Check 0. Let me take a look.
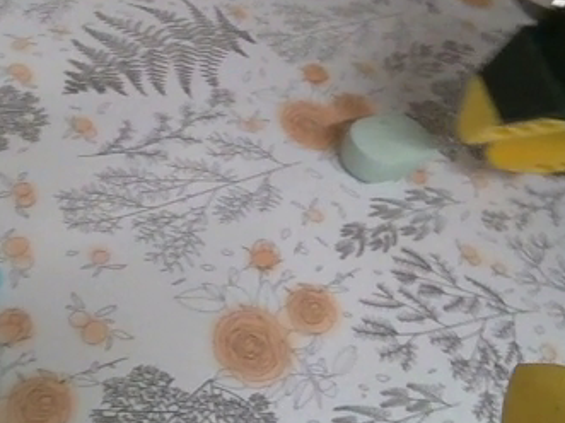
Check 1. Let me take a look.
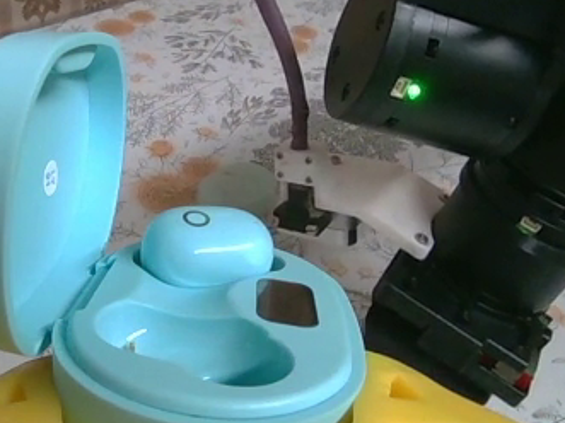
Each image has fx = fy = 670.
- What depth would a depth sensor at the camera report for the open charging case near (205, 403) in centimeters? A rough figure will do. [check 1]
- Its depth is about 7 centimetres.
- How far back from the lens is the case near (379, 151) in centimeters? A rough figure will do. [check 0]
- Its depth is about 41 centimetres.
